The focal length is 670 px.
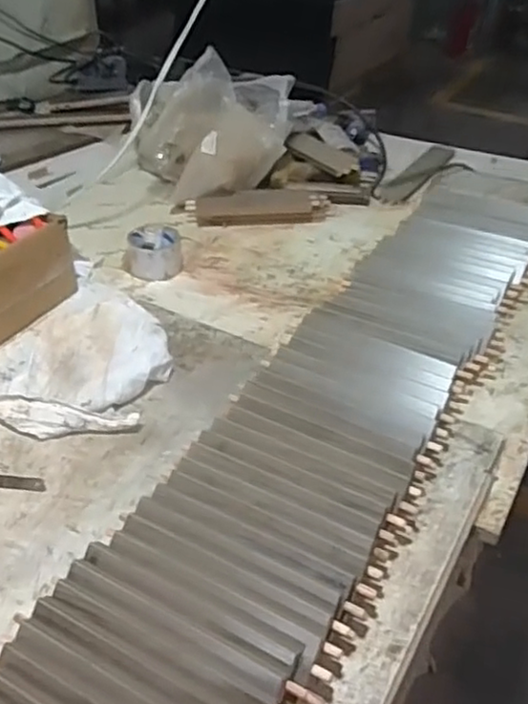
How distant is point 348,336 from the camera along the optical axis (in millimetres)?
868

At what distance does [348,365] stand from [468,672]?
91.6 centimetres

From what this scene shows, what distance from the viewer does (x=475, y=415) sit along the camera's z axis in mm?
845

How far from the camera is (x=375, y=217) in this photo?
1268mm

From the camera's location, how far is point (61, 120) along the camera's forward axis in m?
1.430

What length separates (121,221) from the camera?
1.257 meters

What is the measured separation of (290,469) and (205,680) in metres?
0.230

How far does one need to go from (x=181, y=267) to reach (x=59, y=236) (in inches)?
9.20

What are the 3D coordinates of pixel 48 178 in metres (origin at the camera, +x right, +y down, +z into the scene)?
(-0.418, -0.336, 1.299)

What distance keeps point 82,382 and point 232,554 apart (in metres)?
0.310

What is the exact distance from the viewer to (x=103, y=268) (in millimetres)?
1093

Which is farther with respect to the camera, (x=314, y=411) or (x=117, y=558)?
(x=314, y=411)

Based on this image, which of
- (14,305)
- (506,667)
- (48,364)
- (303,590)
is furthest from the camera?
(506,667)

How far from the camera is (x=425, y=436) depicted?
2.382ft

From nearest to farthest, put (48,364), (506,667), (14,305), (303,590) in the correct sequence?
(303,590), (48,364), (14,305), (506,667)

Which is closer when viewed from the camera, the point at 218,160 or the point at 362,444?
the point at 362,444

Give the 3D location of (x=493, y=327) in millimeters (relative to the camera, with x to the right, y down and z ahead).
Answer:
(303, -32, 913)

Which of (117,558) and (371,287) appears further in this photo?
(371,287)

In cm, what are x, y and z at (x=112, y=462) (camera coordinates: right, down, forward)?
(-16.9, 12.3, 73.8)

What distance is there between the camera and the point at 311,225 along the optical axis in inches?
49.33

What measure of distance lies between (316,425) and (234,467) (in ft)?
0.381

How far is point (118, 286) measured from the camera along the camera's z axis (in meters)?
1.056

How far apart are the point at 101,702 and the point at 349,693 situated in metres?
0.202
